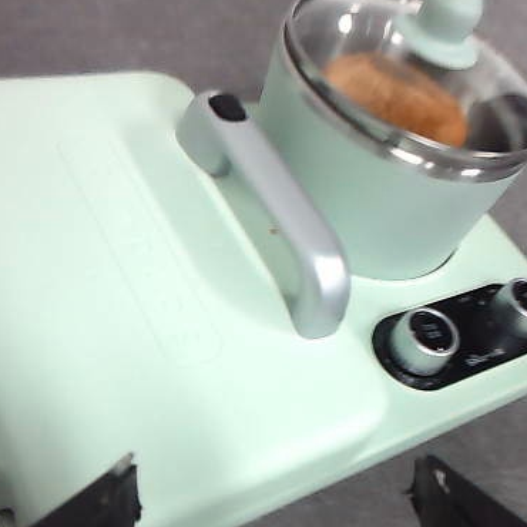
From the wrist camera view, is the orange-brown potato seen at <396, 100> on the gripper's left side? No.
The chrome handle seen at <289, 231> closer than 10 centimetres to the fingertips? No.
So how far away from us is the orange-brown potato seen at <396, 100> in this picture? 36 centimetres.
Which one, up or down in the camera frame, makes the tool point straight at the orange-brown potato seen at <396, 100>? Up.
